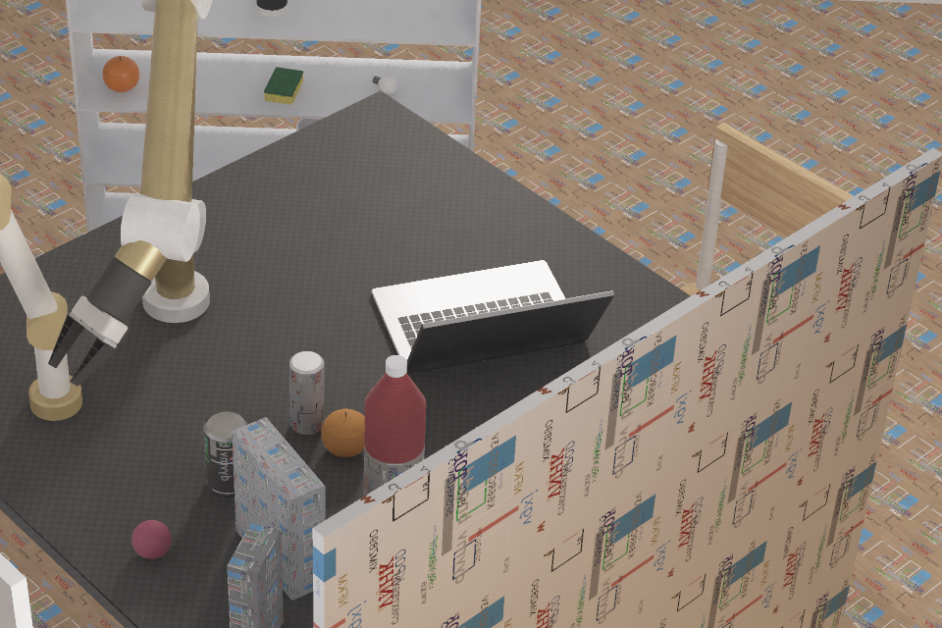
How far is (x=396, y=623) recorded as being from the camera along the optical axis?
2760 millimetres

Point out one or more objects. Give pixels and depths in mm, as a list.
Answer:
- box (256,580): 2959 mm

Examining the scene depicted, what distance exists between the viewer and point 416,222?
3850 mm

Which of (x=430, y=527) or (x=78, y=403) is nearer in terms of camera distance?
(x=430, y=527)

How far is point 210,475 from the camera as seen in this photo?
3.296 meters

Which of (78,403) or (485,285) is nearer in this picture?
(78,403)

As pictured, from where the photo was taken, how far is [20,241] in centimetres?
322.7

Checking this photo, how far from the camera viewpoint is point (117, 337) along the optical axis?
10.156 ft

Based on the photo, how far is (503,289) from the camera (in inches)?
145.61

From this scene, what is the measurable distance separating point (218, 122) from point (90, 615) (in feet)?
5.535

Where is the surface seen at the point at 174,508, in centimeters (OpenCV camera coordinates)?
(-44.3, 29.1, 329.5)

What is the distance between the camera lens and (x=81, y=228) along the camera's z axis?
5282mm

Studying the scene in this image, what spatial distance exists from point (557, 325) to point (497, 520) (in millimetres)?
751

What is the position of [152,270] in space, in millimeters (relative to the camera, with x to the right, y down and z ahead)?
(-449, -62, 3116)

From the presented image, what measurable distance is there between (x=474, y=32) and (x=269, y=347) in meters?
1.213

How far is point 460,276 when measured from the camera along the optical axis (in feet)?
12.211

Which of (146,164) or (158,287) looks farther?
(158,287)

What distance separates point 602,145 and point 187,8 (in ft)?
7.971
